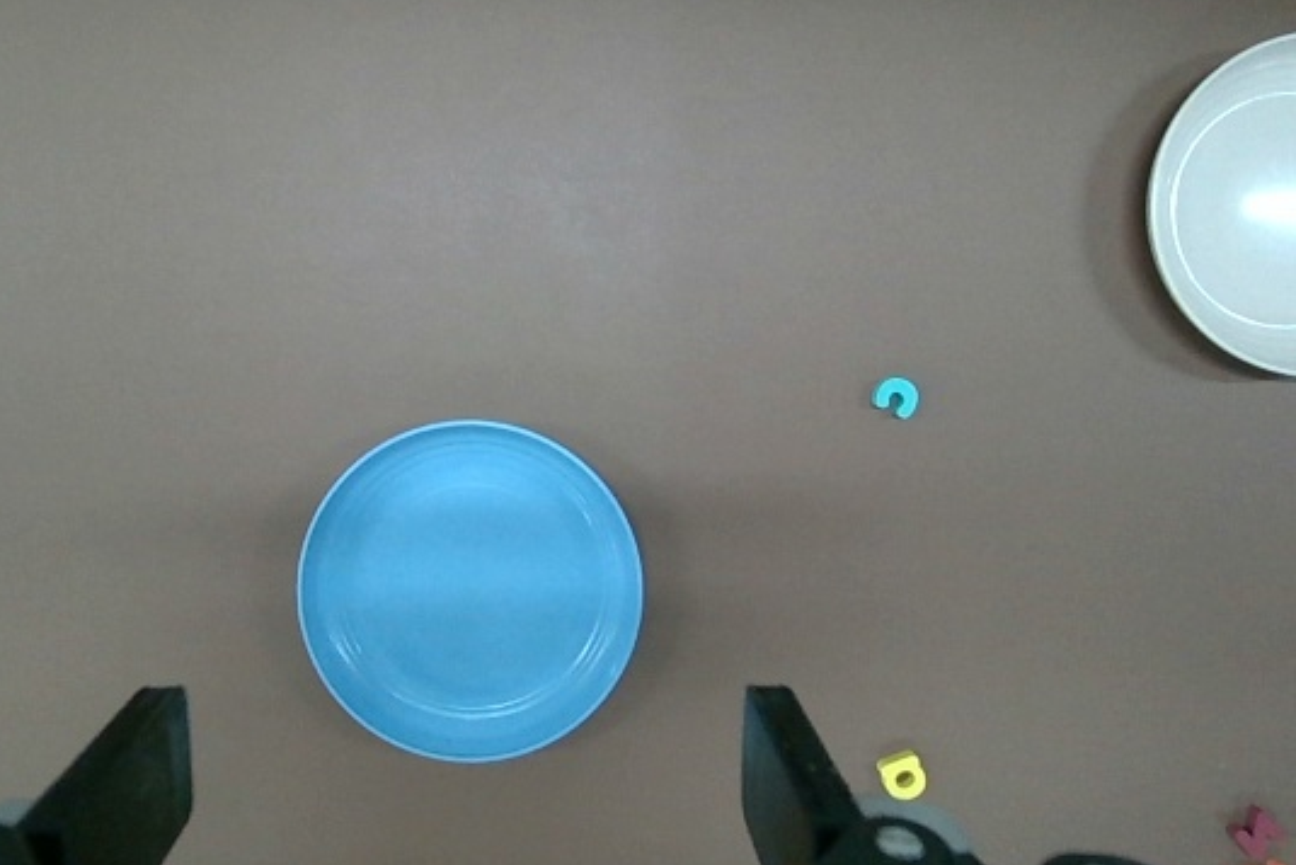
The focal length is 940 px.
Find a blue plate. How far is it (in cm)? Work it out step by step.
Location: (468, 558)
Opposite edges: (299, 592), (640, 592)
Span in pixels = 640 - 299 = 341 px
Actual span: about 19.6 cm
Distance = focal length * actual span / span in pixels = 940 * 19.6 / 341 = 54.0 cm
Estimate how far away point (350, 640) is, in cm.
54.9
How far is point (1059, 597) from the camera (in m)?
0.560
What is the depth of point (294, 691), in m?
0.562
